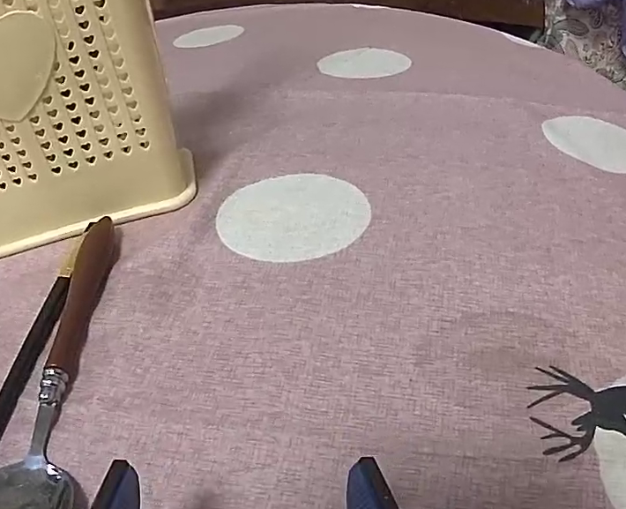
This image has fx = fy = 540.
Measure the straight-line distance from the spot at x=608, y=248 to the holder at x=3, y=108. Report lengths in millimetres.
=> ~273 mm
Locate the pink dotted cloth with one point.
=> x=419, y=258
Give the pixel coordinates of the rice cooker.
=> rice cooker not found
